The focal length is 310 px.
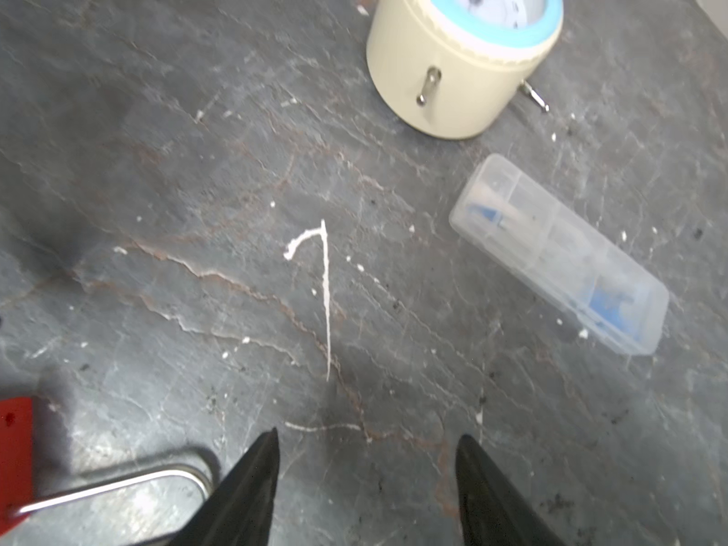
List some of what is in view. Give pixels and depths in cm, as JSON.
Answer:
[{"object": "floor", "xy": [422, 331], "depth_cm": 15.2}]

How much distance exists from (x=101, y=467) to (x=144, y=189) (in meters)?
0.105

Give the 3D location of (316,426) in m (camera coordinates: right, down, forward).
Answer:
(-0.020, 0.062, 0.134)

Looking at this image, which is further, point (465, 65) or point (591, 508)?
point (591, 508)

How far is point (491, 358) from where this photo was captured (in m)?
0.157

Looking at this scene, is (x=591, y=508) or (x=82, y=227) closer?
(x=82, y=227)

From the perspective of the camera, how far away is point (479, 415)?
15.0cm

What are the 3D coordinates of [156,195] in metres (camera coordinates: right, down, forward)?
(-0.092, -0.032, 0.138)

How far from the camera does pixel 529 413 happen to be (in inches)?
6.12

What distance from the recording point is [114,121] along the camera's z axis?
5.50 inches

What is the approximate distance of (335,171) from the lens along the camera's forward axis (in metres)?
0.158

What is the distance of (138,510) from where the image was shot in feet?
0.378

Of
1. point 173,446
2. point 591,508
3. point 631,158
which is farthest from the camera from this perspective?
point 631,158

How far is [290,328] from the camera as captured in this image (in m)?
0.139

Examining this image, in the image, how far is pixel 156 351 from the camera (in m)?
0.126

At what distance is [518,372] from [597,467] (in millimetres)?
62

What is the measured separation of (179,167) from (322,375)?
11.0 centimetres

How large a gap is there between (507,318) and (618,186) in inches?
4.79
